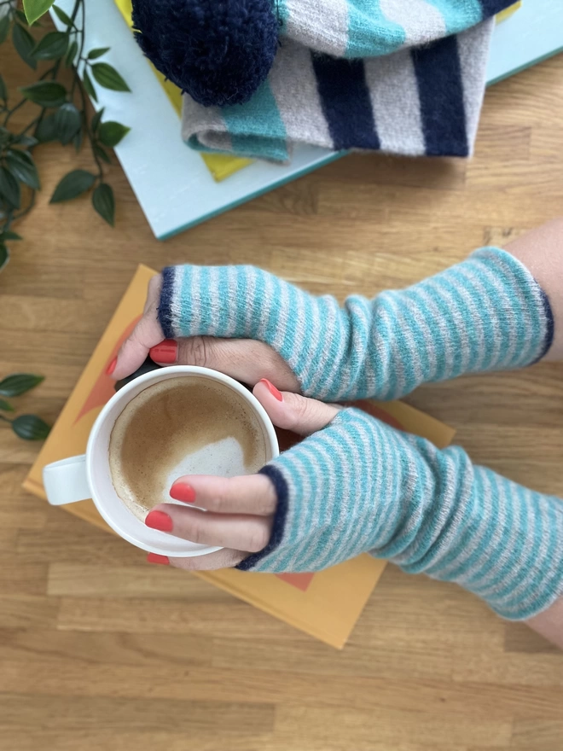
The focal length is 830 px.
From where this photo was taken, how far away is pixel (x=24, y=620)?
47.4 centimetres
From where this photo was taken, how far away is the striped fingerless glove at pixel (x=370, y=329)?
43.3 centimetres
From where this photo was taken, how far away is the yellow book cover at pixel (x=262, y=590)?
46.6 centimetres
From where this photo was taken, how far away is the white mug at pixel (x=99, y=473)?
38.0 centimetres
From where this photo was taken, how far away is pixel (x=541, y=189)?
47.5 centimetres
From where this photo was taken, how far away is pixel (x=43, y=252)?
47.3 centimetres
